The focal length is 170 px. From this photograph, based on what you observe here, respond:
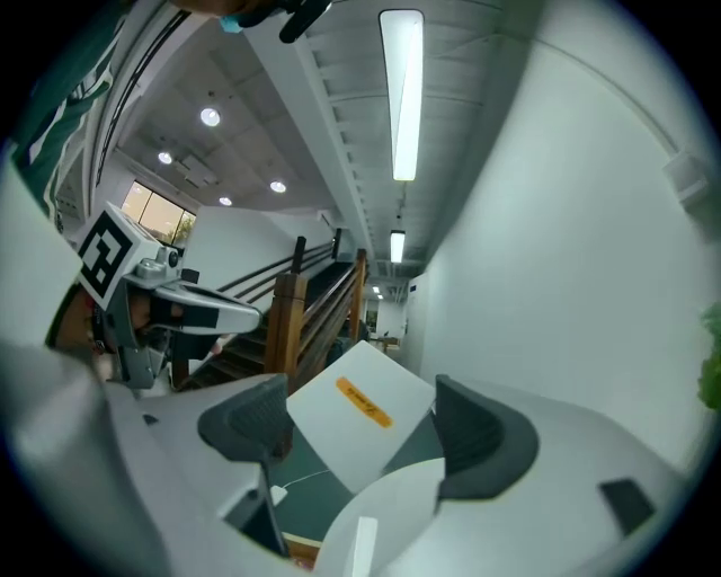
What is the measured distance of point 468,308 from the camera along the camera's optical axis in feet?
4.067

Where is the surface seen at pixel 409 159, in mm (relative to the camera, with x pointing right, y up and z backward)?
(338, 964, -1033)

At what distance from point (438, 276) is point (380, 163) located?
5.245ft

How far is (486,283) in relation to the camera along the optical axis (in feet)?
3.222

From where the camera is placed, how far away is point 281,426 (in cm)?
7.1

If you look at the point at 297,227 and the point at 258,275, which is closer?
the point at 258,275

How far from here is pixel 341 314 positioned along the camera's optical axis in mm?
2539

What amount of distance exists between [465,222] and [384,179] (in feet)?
3.256

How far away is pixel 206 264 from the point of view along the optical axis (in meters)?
1.572

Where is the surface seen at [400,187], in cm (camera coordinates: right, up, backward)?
(43.5, 121.2, -177.4)

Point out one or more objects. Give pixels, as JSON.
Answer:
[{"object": "box", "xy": [358, 409]}]

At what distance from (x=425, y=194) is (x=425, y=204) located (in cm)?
19.7

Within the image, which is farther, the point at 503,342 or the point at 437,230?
the point at 437,230

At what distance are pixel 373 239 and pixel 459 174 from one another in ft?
6.513

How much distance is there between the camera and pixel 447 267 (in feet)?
6.106

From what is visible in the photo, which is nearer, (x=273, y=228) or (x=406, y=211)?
(x=406, y=211)

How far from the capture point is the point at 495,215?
848 mm

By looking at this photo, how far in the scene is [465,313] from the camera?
1.276 meters
